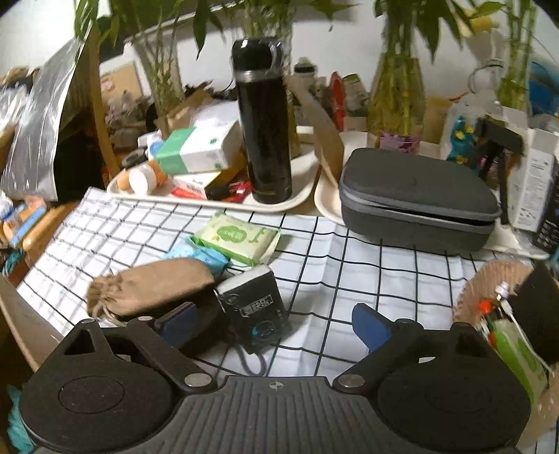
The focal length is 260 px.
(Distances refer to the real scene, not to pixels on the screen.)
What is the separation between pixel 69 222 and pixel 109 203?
0.115m

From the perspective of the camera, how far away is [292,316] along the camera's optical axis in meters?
0.268

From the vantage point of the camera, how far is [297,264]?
0.316m

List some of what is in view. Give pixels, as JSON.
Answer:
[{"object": "cord", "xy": [254, 370]}]

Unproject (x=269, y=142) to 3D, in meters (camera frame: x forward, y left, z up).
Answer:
(0.332, 0.009, 0.134)

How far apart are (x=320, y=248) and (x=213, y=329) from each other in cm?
16.7

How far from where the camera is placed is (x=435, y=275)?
0.277 m

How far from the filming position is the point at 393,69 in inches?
13.08

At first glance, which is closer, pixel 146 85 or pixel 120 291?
pixel 120 291

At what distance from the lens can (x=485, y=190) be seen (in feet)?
0.812

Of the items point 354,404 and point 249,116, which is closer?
point 354,404

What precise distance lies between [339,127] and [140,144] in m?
0.554

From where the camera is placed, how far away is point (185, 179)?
421 mm

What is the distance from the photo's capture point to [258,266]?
0.758 feet

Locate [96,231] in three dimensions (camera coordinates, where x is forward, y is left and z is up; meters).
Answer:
(0.405, 0.333, 0.022)

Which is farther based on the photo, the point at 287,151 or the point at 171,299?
the point at 287,151

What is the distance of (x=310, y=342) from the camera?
245 mm

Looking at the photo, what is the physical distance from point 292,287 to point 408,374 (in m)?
0.240
